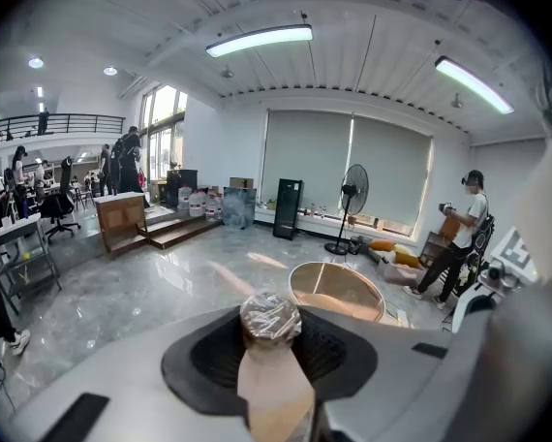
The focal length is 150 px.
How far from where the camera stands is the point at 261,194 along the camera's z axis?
346.6cm

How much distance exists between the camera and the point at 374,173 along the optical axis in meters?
2.738

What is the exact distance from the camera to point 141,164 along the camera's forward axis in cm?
473.7

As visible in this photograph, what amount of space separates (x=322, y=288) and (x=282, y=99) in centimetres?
356.2

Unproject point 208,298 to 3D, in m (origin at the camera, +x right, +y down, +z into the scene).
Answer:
(-0.613, 0.704, 1.149)

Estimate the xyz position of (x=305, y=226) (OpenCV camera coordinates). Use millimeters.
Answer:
(651, 114, 3188)

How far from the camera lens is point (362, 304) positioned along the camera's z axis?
860 mm

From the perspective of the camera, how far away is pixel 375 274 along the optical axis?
1877 mm

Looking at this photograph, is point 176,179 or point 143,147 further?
point 143,147

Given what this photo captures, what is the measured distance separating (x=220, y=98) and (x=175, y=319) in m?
4.483

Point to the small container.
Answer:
(269, 320)

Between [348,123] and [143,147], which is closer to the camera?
[348,123]

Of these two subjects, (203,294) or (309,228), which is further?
(309,228)

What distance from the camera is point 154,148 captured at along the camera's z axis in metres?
4.605

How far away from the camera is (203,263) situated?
166.3cm

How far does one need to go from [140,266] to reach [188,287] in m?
0.797

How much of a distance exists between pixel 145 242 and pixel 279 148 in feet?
10.481

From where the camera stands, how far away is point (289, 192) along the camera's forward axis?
2.584 metres
